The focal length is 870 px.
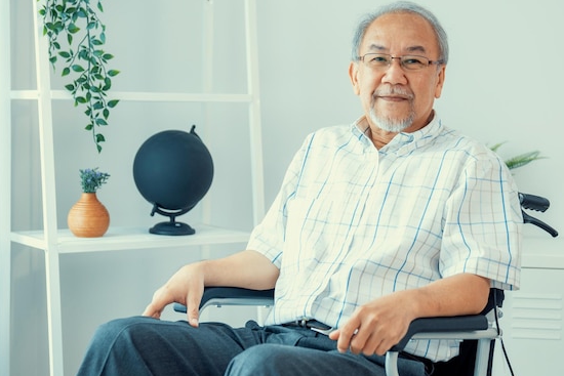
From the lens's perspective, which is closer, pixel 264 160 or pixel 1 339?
pixel 1 339

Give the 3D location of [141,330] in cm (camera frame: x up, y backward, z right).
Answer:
(-26, -160, -26)

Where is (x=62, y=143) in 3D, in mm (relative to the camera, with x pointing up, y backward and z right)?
(143, -2824, -714)

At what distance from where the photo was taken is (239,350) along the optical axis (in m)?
1.73

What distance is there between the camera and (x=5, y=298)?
8.09ft

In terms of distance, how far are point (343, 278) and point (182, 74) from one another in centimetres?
138

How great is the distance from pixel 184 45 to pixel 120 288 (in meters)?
0.85

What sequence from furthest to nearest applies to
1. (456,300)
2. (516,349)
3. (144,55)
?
(144,55) > (516,349) > (456,300)

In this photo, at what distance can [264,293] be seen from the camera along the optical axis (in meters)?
1.94

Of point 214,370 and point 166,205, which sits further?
point 166,205

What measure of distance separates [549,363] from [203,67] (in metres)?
1.40

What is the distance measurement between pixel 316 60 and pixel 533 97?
725mm

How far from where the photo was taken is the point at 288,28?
9.74 ft

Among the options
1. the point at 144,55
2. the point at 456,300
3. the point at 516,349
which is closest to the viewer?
the point at 456,300

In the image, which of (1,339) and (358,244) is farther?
(1,339)

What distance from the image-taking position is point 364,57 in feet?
6.52

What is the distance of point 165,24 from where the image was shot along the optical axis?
2.92m

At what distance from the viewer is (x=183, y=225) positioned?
2581 mm

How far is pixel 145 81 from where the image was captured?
2.92 m

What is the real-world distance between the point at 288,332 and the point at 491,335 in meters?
0.45

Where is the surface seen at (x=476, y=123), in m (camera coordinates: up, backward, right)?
(0.21, -2.86, 0.64)

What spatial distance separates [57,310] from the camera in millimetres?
2378

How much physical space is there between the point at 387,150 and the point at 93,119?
38.8 inches
